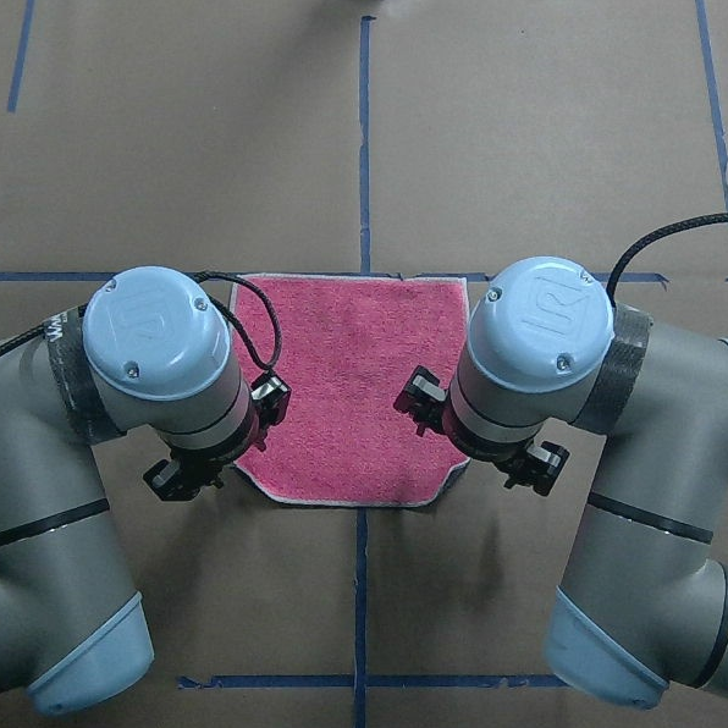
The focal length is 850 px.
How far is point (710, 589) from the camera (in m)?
0.484
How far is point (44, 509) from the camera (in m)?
0.489
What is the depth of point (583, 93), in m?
0.983
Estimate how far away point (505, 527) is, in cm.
80.5
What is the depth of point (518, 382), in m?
0.490
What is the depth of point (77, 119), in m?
0.964
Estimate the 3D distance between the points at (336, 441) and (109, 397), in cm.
35.3
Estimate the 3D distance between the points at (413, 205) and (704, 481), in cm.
53.1
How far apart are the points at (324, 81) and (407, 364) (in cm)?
36.6
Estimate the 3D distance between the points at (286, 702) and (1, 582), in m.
0.337
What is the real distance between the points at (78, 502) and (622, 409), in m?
0.321
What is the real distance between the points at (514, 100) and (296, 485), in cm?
50.9
